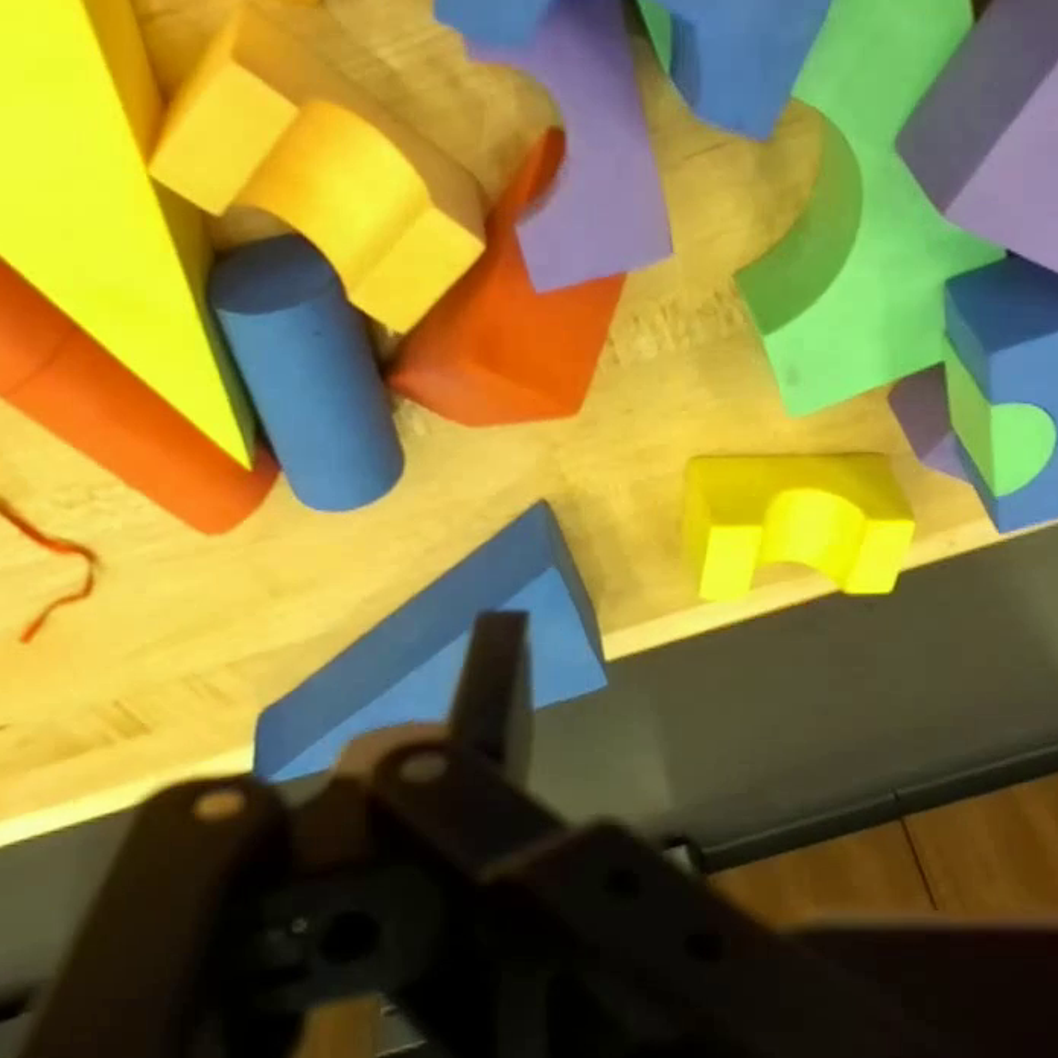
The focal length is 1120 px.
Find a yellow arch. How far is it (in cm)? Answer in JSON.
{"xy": [801, 509], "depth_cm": 40.2}
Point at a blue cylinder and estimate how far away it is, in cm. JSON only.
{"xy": [312, 388], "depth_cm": 30.4}
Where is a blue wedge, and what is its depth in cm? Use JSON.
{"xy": [390, 655], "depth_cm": 41.8}
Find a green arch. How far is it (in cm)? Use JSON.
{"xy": [900, 276], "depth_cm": 31.8}
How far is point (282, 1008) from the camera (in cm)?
10.9
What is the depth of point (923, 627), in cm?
201.0
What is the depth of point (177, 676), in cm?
43.4
